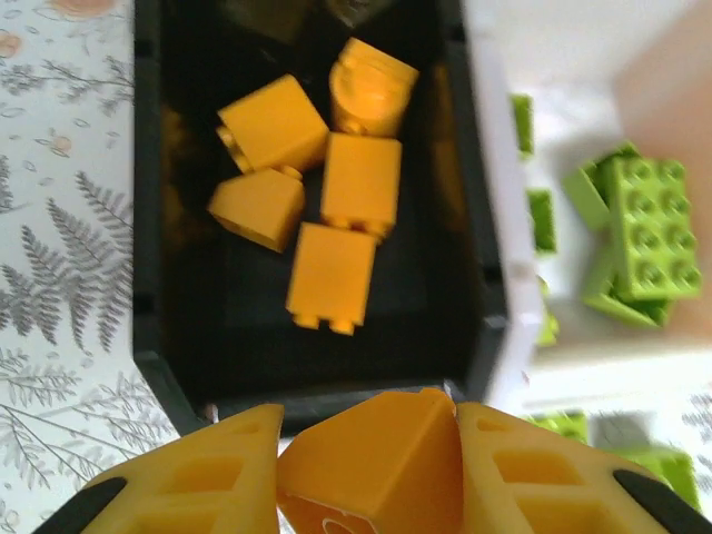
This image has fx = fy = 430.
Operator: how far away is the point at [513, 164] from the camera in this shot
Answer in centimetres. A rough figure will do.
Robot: 15 cm
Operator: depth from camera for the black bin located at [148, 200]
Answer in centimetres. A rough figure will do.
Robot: 14 cm
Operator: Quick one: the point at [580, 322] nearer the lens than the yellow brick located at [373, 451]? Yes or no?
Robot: No
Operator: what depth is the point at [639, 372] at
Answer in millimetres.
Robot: 177 mm
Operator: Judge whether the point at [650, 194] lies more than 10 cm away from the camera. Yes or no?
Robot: Yes
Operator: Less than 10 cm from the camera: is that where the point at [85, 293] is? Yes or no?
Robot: No
